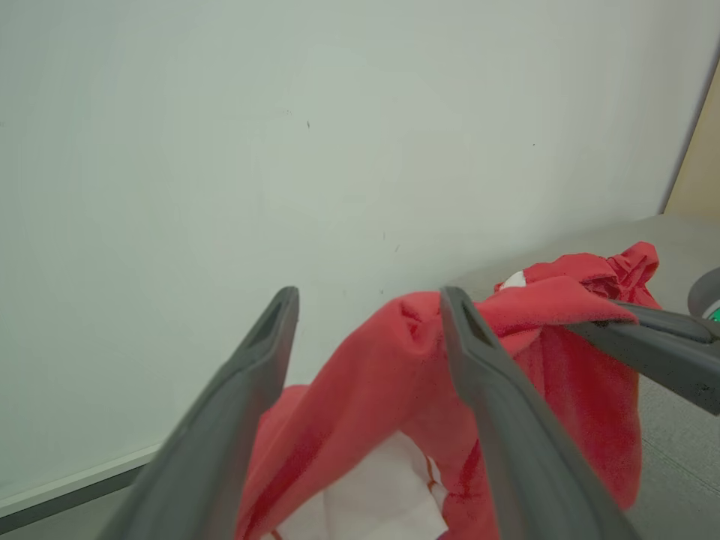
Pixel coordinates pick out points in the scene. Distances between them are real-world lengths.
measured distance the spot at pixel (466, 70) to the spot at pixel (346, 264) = 42.1cm
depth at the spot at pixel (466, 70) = 67.3cm
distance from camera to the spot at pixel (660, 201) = 136.2cm
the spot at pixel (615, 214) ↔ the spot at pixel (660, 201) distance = 35.1cm
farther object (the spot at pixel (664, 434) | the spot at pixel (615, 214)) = the spot at pixel (615, 214)
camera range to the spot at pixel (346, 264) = 69.5cm
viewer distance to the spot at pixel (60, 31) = 38.2cm
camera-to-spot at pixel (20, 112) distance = 38.8cm
